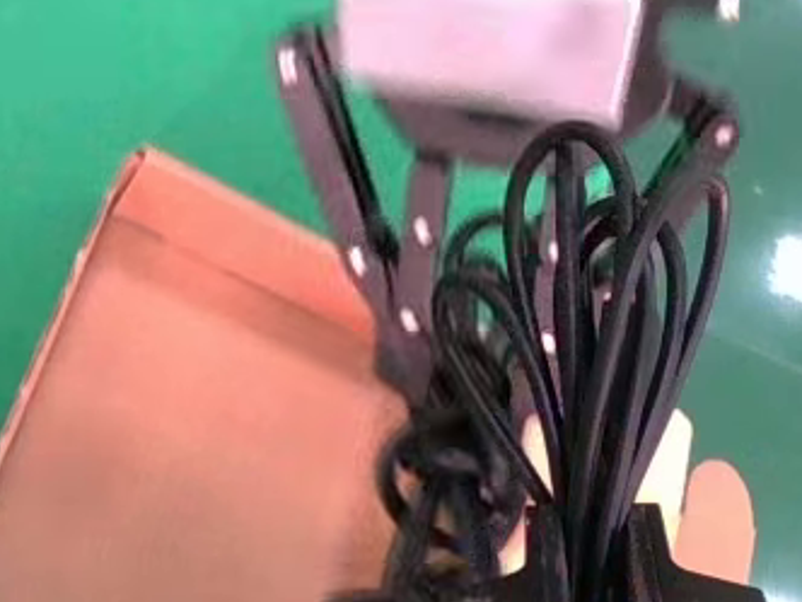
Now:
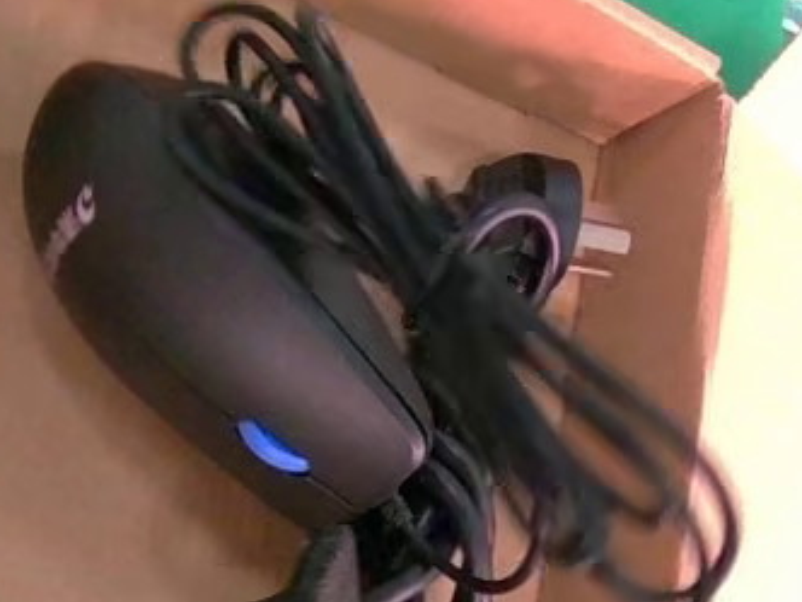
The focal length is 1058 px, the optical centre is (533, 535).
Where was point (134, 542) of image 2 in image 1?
[129, 547]
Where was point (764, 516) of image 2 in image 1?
out of view
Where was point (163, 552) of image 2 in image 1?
[143, 556]
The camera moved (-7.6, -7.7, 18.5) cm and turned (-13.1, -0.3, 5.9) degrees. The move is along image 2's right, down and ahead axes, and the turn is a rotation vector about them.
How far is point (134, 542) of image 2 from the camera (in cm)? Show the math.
Same point in image 1: (129, 547)
Lens distortion: small
With the camera's turn undone = (129, 547) rotated by (13.1, 0.3, -5.9) degrees = (118, 345)
Shift in y = 345 - 542 = -197 px
Pixels from centre = 345 - 535 = -190 px
Depth = (focal length * move down - pixels from centre * move ahead) / shift = (1058 * (-7.7) - (-190) * 18.5) / (-197) = (-8146.6 - (-3515)) / (-197) = -4631.6 / (-197) = 23.5 cm
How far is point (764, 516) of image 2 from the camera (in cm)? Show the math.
Same point in image 1: out of view, so can't triangulate
Depth ≈ 33.9 cm
